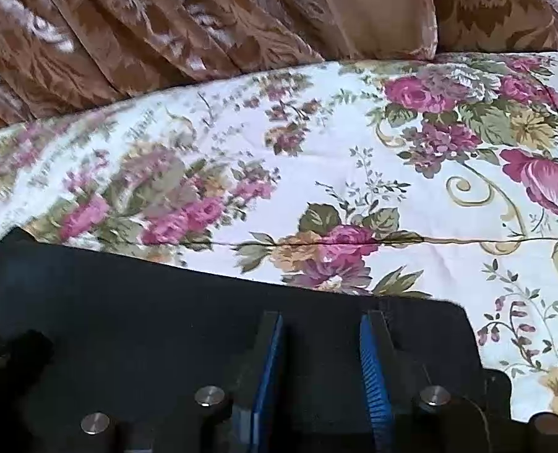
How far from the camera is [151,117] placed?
39.5cm

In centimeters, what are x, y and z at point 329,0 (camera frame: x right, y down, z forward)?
(4.6, -23.3, 34.0)

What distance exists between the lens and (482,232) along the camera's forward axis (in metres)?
0.19

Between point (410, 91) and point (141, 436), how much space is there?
1.020 feet

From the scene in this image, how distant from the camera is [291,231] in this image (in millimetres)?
222

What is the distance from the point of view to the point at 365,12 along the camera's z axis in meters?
0.33

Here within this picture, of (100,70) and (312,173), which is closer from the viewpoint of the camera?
(312,173)

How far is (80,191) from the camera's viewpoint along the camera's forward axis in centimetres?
32.2

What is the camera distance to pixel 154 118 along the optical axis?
390 mm

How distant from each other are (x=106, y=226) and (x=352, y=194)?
7.17 inches

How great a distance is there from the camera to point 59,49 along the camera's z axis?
42.6 cm

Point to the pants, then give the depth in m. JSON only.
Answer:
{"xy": [146, 304], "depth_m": 0.170}

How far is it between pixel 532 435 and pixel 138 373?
0.474 ft

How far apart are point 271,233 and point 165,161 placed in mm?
142

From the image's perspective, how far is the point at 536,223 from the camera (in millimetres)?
182

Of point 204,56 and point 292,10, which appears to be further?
point 204,56

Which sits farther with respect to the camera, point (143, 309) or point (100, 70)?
point (100, 70)

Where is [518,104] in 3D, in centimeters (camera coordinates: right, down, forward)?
(19.5, -10.2, 25.7)
